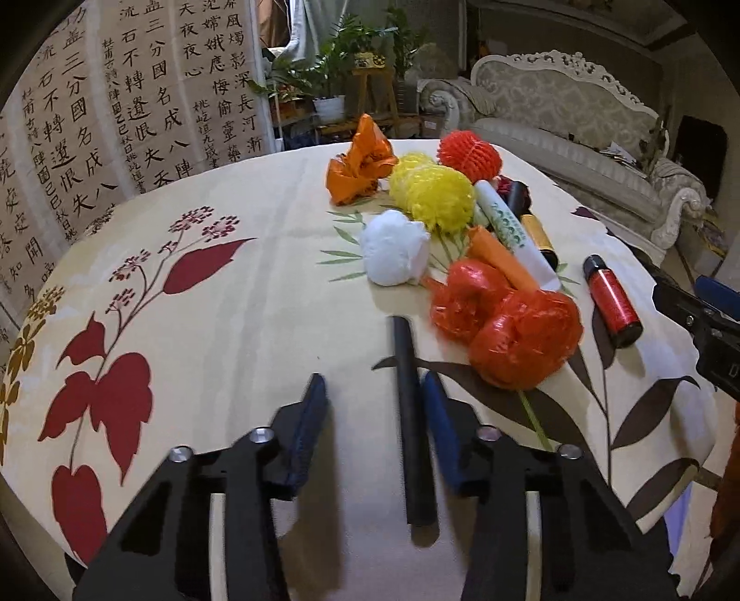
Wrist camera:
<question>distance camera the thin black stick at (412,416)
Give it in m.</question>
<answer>0.110 metres</answer>
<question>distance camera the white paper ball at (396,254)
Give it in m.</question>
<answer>0.152 metres</answer>
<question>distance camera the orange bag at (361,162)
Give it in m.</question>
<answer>0.233 metres</answer>
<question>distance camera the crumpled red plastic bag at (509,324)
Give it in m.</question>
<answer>0.104 metres</answer>
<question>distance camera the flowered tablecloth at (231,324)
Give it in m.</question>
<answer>0.152 metres</answer>
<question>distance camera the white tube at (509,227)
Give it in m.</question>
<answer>0.164 metres</answer>
